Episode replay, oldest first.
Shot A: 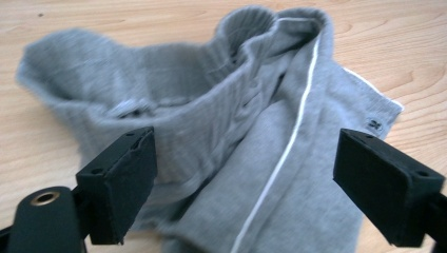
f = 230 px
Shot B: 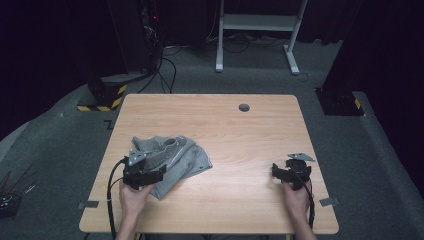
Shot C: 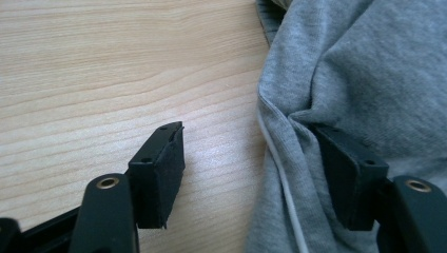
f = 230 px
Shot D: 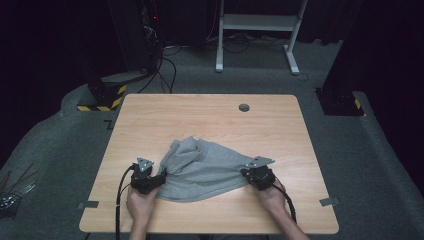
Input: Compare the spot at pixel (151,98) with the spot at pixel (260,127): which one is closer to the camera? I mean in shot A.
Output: the spot at pixel (260,127)
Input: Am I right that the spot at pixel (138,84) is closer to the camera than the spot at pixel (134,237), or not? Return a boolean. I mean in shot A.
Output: false
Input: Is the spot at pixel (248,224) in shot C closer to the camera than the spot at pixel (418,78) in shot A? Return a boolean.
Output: true
